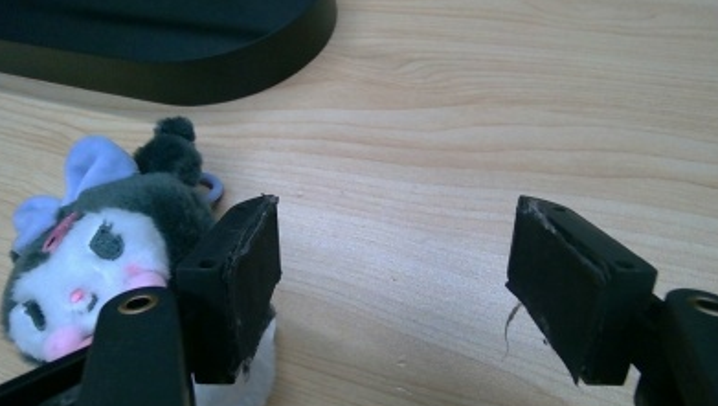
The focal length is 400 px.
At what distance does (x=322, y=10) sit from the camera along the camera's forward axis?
0.226 m

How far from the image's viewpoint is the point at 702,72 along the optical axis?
20.6 centimetres

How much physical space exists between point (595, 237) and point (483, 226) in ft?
0.301

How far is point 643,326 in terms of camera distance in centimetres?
6.8

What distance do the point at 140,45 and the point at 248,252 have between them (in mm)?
239

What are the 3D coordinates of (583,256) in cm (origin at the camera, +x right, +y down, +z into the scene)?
(4.2, 1.0, 7.4)

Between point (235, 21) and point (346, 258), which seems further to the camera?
point (235, 21)

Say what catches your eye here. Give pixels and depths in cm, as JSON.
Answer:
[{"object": "plush toy", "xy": [92, 247], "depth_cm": 12.1}, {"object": "tray", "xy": [160, 67], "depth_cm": 20.3}]

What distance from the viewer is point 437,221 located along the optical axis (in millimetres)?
173

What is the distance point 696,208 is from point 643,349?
13.7 cm

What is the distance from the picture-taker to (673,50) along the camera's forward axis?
21.7cm

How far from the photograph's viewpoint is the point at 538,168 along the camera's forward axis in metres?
0.183

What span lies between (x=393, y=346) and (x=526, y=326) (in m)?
0.050

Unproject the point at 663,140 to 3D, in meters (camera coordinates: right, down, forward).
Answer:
(0.144, -0.029, 0.186)

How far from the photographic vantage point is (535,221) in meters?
0.089

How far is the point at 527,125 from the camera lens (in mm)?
197

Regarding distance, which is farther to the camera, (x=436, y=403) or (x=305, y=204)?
(x=305, y=204)

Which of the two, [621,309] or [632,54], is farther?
[632,54]
